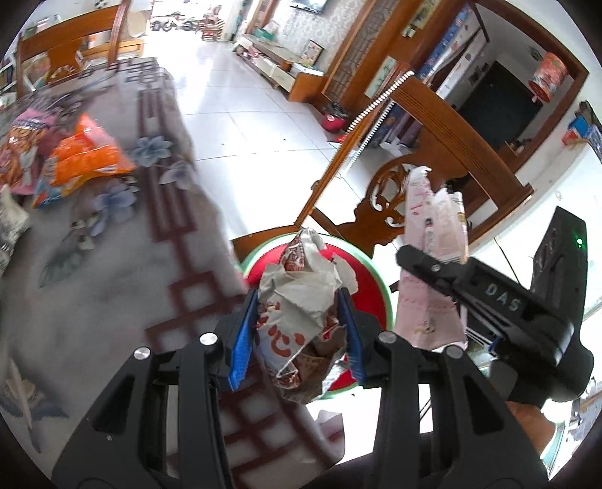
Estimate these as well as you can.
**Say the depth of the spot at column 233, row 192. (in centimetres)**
124.1 centimetres

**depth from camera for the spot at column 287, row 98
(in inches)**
87.4 inches

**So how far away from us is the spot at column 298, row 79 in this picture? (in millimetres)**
2014 millimetres

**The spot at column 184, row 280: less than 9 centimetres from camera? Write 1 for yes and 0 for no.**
0

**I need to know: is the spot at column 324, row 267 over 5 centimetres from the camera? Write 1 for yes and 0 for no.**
1

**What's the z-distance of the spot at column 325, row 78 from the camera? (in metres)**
2.111 metres

